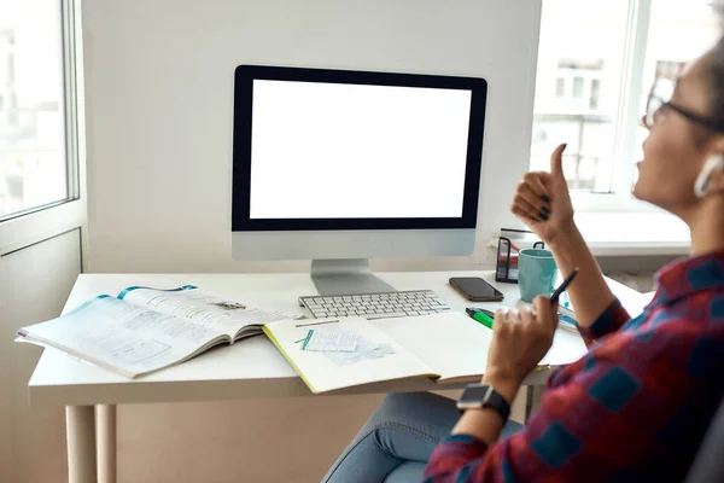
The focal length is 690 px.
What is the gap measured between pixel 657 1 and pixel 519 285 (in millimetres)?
1266

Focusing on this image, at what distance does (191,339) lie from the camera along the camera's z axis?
3.78ft

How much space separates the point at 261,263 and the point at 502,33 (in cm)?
91

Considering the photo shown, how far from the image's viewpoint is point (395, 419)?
124cm

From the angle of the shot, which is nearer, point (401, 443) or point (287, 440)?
point (401, 443)

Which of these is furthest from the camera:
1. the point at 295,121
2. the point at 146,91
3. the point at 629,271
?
the point at 629,271

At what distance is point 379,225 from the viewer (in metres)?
1.48

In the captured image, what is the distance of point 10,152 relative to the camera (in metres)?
1.53

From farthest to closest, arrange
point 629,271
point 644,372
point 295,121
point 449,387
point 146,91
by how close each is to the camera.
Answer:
point 629,271 → point 146,91 → point 295,121 → point 449,387 → point 644,372

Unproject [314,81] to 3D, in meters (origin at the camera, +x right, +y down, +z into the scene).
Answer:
(-0.09, -0.32, 1.37)

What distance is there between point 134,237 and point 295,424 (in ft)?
2.22

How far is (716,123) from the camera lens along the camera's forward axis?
28.3 inches

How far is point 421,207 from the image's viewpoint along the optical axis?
150cm

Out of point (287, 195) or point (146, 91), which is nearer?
point (287, 195)

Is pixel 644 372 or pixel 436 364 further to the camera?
pixel 436 364

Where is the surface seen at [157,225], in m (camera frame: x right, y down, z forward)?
(-0.52, -0.04, 1.76)

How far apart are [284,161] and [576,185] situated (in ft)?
4.33

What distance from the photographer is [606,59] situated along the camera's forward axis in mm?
2264

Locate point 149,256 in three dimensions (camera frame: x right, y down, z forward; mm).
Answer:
(-550, 39, 1774)

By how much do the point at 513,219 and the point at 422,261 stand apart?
295 millimetres

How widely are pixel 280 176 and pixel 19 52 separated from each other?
69 cm

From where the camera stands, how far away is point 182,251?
1.79 m

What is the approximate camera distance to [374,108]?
1.42 m
